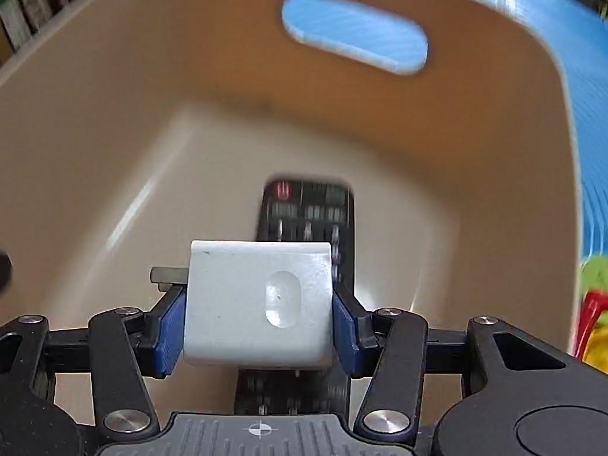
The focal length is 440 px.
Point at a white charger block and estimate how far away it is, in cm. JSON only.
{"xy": [260, 300], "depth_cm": 12.2}
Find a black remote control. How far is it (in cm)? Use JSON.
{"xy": [299, 210], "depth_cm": 22.5}
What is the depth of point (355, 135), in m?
0.26
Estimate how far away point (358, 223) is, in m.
0.24
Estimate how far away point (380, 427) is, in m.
0.06
